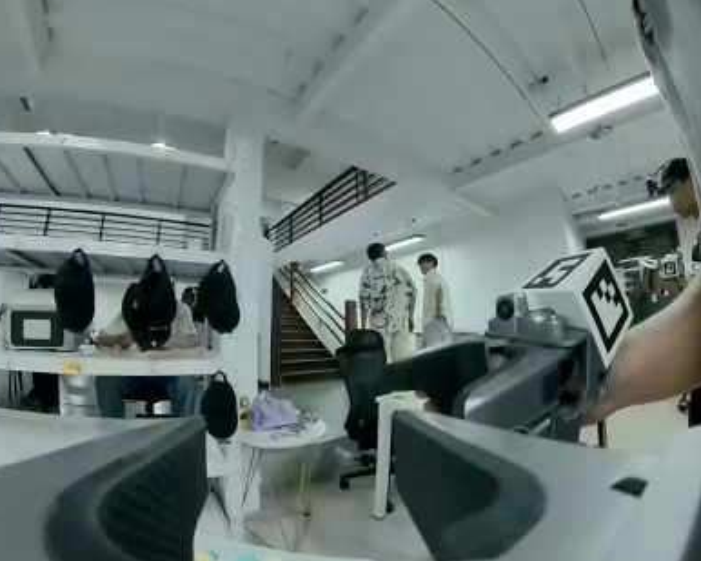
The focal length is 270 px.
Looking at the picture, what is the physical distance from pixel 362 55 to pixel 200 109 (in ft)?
3.672

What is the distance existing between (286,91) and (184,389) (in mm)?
2166

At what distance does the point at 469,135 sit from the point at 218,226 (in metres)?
2.413

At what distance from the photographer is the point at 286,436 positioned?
1.087 metres

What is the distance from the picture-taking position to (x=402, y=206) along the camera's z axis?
4.118m

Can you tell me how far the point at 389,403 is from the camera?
1419 mm

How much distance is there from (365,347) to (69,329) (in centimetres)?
185.1

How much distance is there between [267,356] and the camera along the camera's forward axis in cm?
367.8

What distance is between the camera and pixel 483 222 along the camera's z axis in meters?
3.999

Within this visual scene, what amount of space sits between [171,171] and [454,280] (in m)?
4.049

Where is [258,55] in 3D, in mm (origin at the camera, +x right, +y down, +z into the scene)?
(-536, -1494, 1435)

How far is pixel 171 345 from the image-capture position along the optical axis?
3.814 ft

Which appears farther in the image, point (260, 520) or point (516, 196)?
point (516, 196)

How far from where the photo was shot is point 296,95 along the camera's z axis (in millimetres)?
1839

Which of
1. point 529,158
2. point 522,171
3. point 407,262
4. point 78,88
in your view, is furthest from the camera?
point 407,262

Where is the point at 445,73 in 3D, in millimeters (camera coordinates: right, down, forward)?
(741, -1482, 1718)

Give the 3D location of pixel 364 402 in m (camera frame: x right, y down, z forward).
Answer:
(0.112, 0.843, 1.822)

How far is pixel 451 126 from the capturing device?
2315 millimetres

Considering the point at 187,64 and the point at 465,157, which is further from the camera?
the point at 465,157

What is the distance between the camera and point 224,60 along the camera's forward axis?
141.1cm

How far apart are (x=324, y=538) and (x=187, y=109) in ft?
9.147

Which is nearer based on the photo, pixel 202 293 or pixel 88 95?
pixel 202 293

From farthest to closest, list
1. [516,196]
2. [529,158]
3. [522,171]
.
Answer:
[516,196] > [522,171] > [529,158]
